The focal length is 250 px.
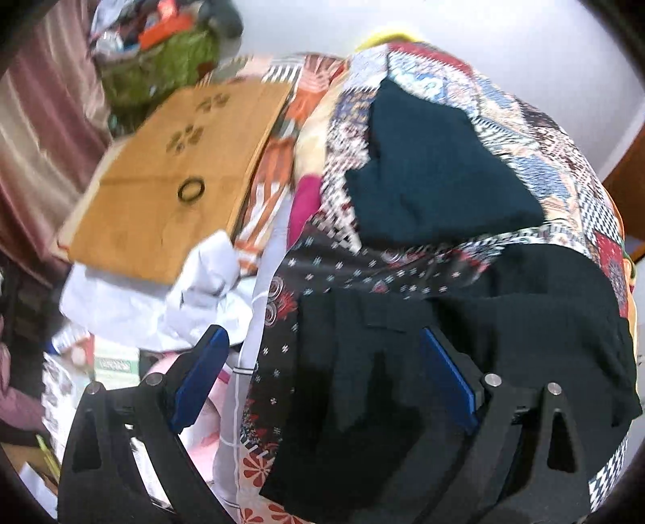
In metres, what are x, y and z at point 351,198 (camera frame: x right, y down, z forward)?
(0.030, -0.067, 0.256)

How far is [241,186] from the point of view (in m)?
0.31

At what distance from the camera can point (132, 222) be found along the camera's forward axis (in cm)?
28.1

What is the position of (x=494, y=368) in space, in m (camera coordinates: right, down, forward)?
(0.111, 0.069, 0.122)

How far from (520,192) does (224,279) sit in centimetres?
37.6

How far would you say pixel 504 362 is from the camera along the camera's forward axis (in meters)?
0.12

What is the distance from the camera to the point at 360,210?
0.25 meters

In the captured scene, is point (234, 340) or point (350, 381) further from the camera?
point (234, 340)

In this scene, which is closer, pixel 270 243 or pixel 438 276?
pixel 438 276

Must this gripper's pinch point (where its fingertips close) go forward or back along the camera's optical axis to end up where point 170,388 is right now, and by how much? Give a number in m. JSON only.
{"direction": "back", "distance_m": 0.070}

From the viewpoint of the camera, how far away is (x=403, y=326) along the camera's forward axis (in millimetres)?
167

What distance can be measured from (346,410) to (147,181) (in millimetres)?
411

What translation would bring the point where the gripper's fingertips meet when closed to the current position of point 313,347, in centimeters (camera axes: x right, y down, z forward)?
(-0.6, 2.1, 2.5)

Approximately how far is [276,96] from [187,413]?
1.783 ft

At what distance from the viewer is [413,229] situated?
0.25 meters

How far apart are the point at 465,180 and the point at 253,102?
0.42 m

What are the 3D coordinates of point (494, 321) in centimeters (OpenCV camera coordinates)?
(11.9, 4.2, 14.0)

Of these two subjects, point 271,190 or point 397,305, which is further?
point 271,190

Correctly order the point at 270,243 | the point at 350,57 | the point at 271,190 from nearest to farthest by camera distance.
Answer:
the point at 270,243 → the point at 271,190 → the point at 350,57

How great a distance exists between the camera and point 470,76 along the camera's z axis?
1.364 ft

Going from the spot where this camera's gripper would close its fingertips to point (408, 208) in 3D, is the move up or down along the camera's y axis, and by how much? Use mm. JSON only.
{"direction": "up", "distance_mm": 92}

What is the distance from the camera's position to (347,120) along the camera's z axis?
1.190 ft

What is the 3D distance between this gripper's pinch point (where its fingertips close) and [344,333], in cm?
3.6

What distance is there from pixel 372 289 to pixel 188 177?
0.994 ft

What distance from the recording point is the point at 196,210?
0.29 m

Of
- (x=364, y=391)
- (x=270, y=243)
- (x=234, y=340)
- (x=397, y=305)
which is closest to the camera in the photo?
(x=364, y=391)

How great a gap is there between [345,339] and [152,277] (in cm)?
24.5
